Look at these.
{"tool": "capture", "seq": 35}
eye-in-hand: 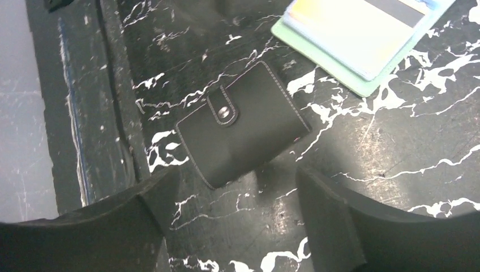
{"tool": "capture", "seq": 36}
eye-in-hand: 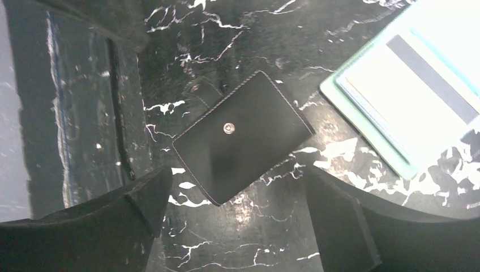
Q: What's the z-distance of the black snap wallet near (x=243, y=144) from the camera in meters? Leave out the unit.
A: 0.198
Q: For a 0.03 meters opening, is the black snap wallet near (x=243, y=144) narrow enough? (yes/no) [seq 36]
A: no
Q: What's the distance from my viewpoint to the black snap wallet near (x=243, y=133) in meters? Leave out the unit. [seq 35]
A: 0.204
